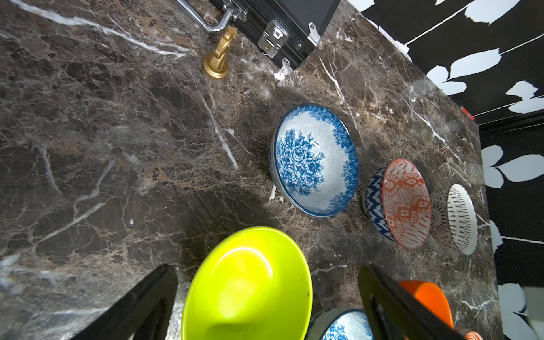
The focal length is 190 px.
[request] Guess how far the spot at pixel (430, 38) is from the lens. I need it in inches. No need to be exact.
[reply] Its depth is about 18 in.
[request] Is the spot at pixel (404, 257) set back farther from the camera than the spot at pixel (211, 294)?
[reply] yep
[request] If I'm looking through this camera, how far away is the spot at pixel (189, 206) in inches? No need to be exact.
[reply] I'd say 7 in.
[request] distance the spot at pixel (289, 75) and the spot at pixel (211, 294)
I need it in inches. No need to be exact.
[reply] About 11 in apart.
